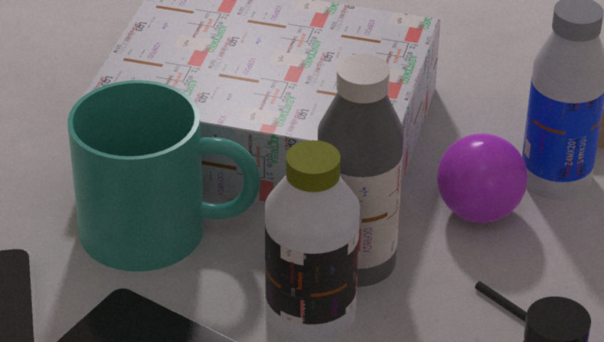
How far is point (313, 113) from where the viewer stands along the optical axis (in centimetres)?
101.9

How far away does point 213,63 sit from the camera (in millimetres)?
1061

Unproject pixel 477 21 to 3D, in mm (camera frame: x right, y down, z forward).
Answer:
(132, -112, 1209)

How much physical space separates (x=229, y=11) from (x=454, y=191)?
219 millimetres

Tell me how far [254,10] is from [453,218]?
20.7 centimetres

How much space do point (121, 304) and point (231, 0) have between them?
264mm

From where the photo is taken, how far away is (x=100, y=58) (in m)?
1.167

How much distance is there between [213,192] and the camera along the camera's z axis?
1.045 metres

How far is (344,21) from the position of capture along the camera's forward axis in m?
1.101

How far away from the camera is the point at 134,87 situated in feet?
3.267

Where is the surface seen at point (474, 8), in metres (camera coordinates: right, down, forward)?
(0.131, -0.123, 1.223)

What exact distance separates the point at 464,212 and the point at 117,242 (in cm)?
21.6

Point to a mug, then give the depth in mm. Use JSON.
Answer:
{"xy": [147, 189], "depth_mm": 951}

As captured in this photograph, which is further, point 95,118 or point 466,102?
point 466,102

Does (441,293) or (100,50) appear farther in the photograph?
(100,50)

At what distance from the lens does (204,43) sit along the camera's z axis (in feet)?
3.540

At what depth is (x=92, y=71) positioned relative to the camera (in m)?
1.154

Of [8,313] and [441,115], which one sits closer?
[8,313]
